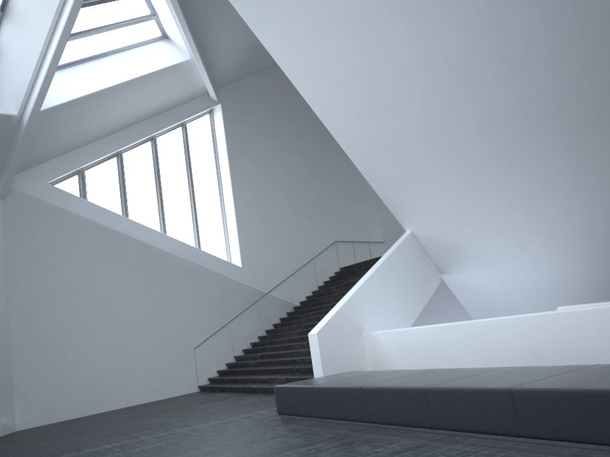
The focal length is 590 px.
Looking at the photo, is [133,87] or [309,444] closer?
[309,444]

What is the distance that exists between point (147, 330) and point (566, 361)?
1145cm

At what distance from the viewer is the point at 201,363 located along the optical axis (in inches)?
700

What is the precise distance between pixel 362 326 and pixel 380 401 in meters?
6.64

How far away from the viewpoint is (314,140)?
79.5ft

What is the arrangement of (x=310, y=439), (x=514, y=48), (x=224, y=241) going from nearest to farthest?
(x=310, y=439) → (x=514, y=48) → (x=224, y=241)

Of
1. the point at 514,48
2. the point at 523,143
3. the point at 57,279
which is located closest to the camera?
the point at 514,48

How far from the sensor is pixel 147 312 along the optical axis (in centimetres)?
1682

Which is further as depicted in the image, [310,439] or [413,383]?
[310,439]

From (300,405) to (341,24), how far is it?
6.87 metres

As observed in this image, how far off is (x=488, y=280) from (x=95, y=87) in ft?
39.4

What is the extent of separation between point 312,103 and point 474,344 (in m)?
6.74

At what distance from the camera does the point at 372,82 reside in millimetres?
12001

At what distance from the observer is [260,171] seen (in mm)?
21510

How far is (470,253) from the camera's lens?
52.9 ft

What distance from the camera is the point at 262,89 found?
22.6 meters

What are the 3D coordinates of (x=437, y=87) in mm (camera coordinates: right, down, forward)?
(2461, -2634, 10994)

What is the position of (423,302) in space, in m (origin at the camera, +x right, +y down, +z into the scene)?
(3.36, 2.09, 16.71)

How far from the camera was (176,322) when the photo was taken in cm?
1745

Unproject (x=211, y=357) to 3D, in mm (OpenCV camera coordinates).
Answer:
(-2883, 3968, 18097)

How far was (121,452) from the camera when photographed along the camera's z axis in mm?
8528

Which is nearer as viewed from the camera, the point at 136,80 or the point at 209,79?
the point at 136,80

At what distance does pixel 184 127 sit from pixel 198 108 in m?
0.80
